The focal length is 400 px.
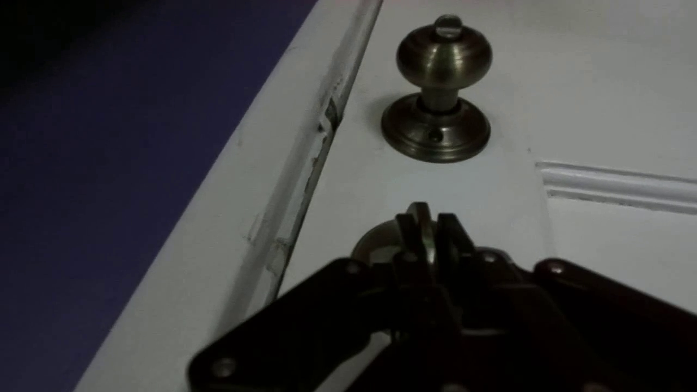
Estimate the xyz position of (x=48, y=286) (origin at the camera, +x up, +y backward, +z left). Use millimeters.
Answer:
(-41, -184, 139)

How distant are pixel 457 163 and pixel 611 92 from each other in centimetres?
15.3

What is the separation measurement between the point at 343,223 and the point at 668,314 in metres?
0.139

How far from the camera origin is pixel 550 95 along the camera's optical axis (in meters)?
0.293

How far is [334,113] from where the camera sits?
273 millimetres

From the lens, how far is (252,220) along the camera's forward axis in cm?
18.8

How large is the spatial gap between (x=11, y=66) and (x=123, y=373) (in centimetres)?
30.5

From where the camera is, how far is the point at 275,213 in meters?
0.200

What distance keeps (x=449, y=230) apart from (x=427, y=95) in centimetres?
11.3

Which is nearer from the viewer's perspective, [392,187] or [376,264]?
[376,264]

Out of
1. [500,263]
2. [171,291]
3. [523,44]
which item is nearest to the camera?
[500,263]

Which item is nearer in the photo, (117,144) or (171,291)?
(171,291)

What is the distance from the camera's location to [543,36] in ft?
1.188

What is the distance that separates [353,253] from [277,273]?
0.125ft

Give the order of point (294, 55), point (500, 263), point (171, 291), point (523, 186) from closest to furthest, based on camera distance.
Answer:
point (500, 263), point (171, 291), point (523, 186), point (294, 55)

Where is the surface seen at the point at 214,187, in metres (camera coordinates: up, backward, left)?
(0.005, -0.203, 0.069)

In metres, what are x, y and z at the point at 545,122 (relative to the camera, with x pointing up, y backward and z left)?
(0.050, -0.269, -0.131)

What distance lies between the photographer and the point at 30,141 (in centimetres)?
25.4

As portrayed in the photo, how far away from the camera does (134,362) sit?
14.3cm

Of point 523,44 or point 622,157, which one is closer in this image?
point 622,157

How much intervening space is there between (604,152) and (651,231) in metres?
0.054

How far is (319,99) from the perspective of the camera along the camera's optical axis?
26.0 centimetres

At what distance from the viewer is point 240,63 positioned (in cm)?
31.5
